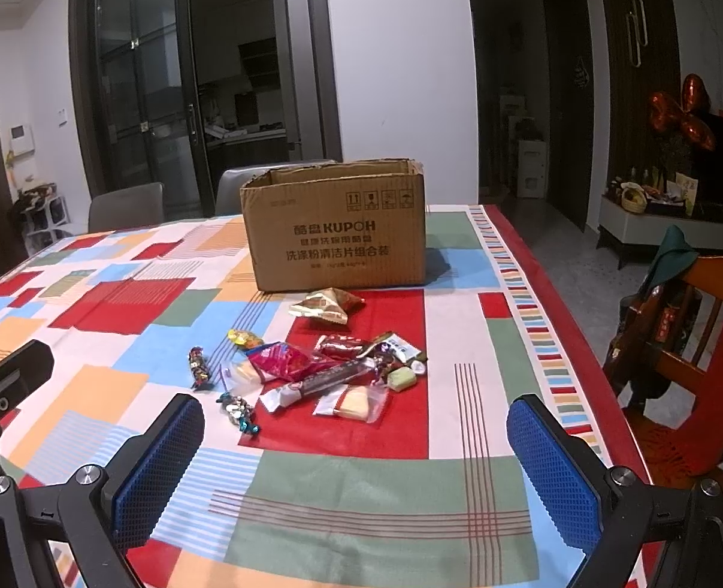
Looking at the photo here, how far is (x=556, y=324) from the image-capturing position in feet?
1.277

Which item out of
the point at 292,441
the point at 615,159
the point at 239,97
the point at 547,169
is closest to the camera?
the point at 292,441

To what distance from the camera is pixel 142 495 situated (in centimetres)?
6.5

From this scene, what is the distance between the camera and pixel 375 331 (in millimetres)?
414

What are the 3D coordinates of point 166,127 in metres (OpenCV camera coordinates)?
(-1.045, -0.885, 1.637)

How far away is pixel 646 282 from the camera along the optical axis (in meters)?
0.479

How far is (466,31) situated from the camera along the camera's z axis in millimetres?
1193

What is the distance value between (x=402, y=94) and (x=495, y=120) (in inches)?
101.27

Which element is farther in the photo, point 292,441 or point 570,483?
point 292,441

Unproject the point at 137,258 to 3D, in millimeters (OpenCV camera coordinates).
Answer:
(-496, -76, 710)

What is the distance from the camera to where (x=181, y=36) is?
1356 millimetres

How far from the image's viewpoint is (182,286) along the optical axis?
0.561m

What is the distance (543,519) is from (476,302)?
290 millimetres

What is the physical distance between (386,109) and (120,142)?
1.545 m

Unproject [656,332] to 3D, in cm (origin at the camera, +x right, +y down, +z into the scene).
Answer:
(48.8, 6.7, 46.5)

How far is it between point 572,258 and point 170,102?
259.4 cm

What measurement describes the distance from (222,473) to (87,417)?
190 mm

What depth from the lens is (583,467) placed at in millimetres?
68

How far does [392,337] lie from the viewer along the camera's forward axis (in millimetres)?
390

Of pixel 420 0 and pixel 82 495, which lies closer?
pixel 82 495

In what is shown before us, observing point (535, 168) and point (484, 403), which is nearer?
point (484, 403)

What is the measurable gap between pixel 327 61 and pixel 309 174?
1.101m

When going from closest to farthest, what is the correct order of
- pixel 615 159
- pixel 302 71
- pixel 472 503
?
pixel 472 503
pixel 302 71
pixel 615 159
